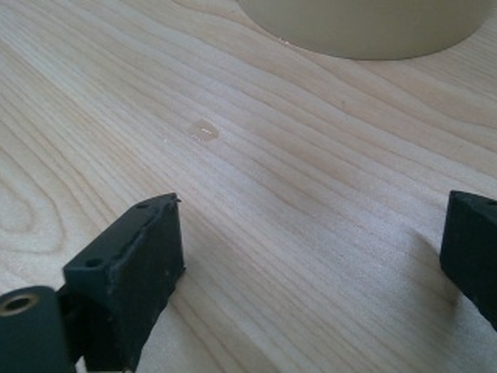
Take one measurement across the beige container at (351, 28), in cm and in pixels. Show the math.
Real span ~ 9.3 cm
Opposite edges: (264, 29), (476, 29)
Span in the image = 476 - 264 = 212 px
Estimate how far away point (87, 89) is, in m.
0.14
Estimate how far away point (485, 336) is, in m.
0.09
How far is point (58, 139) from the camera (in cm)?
12.4
